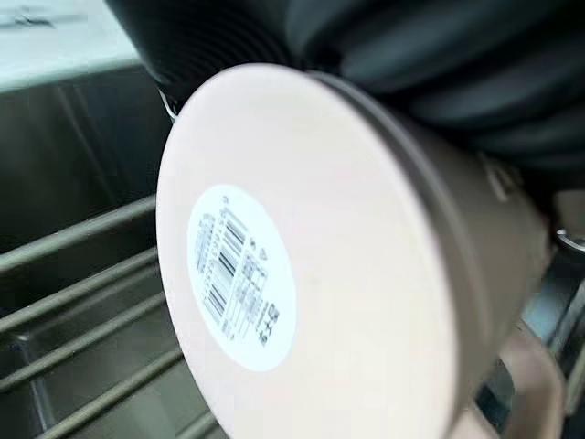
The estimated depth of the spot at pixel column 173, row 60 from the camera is 7 centimeters.
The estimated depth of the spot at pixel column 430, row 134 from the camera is 5 centimeters.
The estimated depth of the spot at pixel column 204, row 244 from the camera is 8 centimeters.
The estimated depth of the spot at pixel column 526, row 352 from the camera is 7 centimeters.
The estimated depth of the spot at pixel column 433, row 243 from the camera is 4 centimeters.
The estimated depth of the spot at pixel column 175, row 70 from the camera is 7 centimeters.
